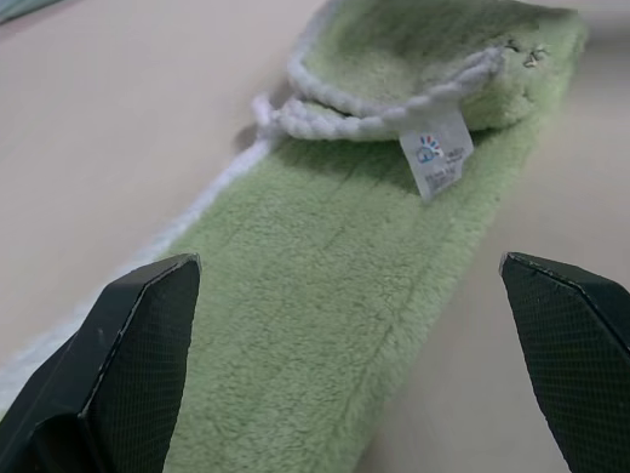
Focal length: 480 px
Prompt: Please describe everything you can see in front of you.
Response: A soft, light green cloth with a white edge stretches diagonally across a pale, plain surface, and its far part is folded over. A white tag with a blue logo sticks out near the fold. Two dark, textured gripper fingers show at the left and right, and a bit of something teal shows in the top left corner.

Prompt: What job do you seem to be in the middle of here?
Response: I seem to be handling a green towel-like cloth, perhaps to fold or straighten it.

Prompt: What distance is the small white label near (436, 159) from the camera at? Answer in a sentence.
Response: Seen from the camera, the small white label near (436, 159) lies at a depth of 17.8 centimeters.

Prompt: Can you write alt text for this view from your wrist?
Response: A fuzzy green cloth with white edging and a white tag lies partly folded over on a pale surface, between two dark gripper fingers.

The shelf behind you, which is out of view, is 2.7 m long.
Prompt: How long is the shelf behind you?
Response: 2.7 m

